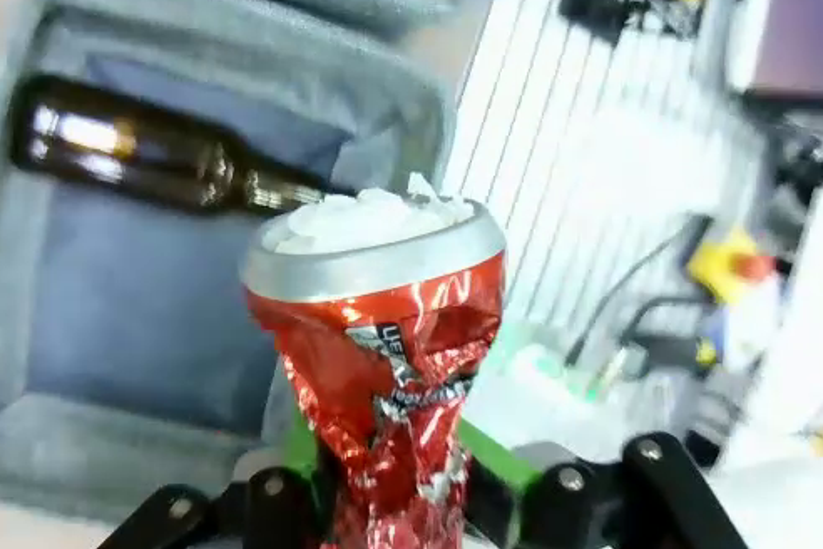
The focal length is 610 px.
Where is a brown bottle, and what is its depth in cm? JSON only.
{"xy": [89, 134], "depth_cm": 26.0}
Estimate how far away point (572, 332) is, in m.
0.61
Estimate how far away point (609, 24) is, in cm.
55.2
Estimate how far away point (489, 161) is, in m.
0.55
